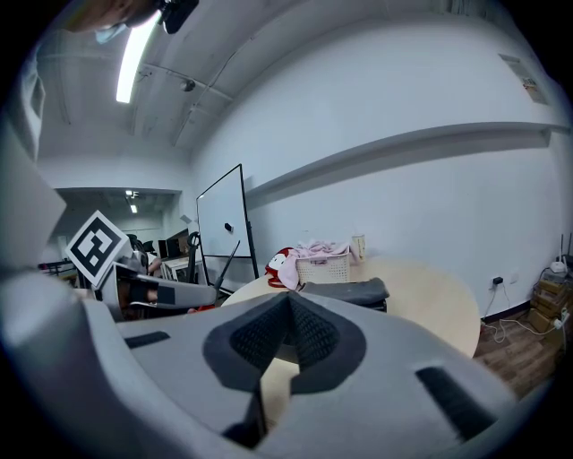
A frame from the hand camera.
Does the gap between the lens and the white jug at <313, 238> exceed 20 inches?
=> I don't see any white jug in this image.
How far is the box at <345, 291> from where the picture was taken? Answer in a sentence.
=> In this image, the depth of the box at <345, 291> is roughly 13.3 inches.
